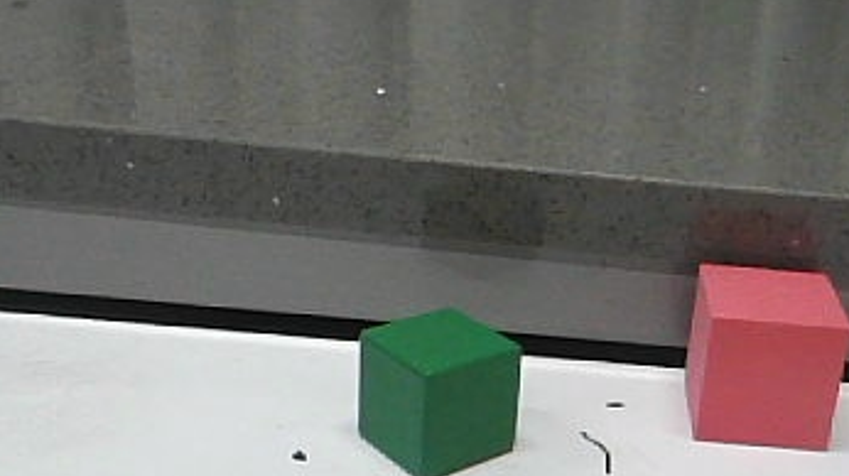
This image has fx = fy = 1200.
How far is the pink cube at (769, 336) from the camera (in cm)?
54.9
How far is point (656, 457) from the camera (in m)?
0.51
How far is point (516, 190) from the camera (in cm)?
56.0
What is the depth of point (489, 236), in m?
0.57
